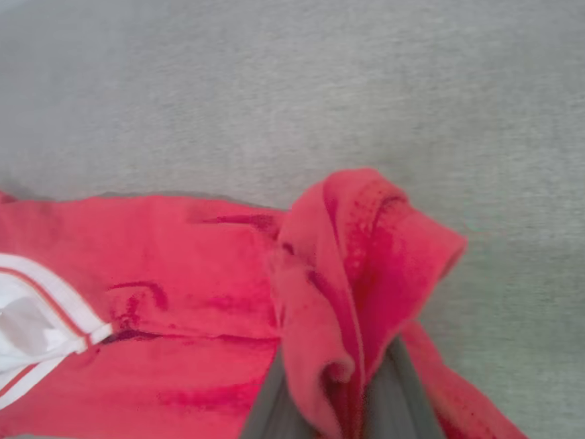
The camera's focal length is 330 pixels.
- Please tell me whether the surface at 551,245 or the surface at 133,392 is farther from the camera.
- the surface at 133,392
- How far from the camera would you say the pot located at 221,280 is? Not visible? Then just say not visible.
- not visible
